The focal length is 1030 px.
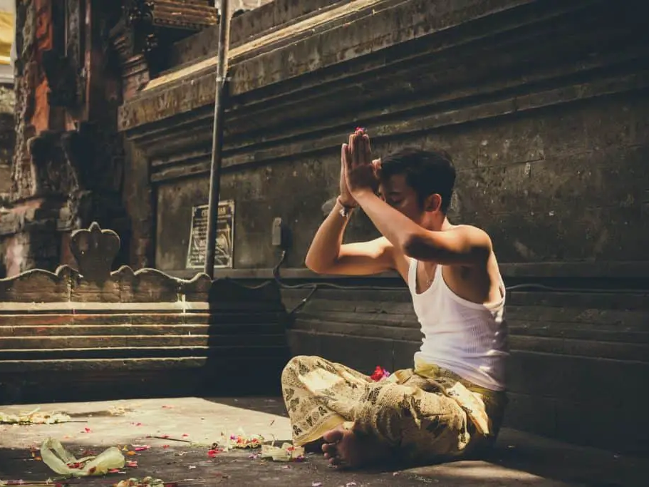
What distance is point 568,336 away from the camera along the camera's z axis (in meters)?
5.60

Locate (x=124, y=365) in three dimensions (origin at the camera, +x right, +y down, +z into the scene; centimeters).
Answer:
(-142, 86, 729)

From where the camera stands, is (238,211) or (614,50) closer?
(614,50)

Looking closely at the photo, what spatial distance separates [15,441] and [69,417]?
920 millimetres

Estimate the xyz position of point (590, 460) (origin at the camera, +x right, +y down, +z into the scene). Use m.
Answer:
(1.24, 1.01, 4.82)

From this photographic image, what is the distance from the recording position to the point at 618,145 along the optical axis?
18.6 feet

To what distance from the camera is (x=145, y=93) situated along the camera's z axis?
1084 centimetres

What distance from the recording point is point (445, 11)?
656cm

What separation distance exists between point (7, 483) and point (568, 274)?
10.8ft

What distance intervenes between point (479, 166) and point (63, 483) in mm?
3636

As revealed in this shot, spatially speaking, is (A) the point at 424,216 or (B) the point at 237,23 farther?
(B) the point at 237,23

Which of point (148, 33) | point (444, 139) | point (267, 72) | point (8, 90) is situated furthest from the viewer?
point (8, 90)

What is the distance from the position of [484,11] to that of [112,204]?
6288 mm

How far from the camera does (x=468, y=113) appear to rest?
22.1ft

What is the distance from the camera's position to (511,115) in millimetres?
6410

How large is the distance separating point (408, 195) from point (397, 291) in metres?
3.02

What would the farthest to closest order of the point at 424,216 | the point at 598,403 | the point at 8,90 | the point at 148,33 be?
the point at 8,90 > the point at 148,33 > the point at 598,403 > the point at 424,216

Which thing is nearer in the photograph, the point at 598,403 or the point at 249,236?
the point at 598,403

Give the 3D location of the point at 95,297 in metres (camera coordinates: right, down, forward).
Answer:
(-1.65, 0.39, 7.41)

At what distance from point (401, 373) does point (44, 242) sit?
8448 mm

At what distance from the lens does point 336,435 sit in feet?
14.4

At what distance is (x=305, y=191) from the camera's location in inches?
338

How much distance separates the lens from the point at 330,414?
456 centimetres
